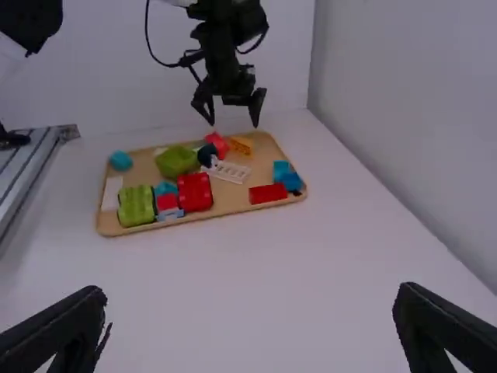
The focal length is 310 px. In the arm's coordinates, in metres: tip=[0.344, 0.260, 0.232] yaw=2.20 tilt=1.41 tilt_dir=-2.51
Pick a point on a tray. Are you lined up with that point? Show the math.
Tray: pixel (234, 207)
Going straight down, the gripper lands: below the picture
Offset right in the picture ≈ -0.033 m
Offset up in the picture ≈ 0.367 m
Picture right, in the arm's axes = (cos(yaw), sin(yaw)) = (cos(2.20), sin(2.20)) = (-0.589, 0.808)
Picture up, in the arm's axes = (-sin(yaw), cos(yaw)) = (-0.808, -0.589)
Move = offset right · picture right + offset up · picture up = -0.033 · (-0.589, 0.808) + 0.367 · (-0.808, -0.589) = (-0.277, -0.243) m
New position = tip + move = (0.344, 0.260) + (-0.277, -0.243) = (0.067, 0.017) m
Length of the move = √((-0.277)² + (-0.243)²) = 0.368 m
Lined up (within 0.02 m)? 0.368 ≥ 0.02, so no
